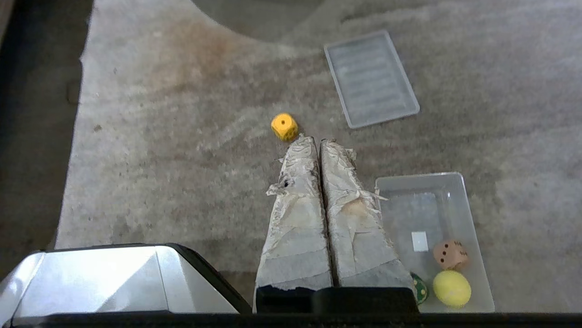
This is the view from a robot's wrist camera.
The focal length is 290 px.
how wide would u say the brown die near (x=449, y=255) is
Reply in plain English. Somewhere near 59 millimeters.
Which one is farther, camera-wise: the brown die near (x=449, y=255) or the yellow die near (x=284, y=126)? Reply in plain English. Probably the yellow die.
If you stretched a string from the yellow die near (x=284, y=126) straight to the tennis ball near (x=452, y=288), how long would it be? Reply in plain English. My estimate is 490 millimeters.
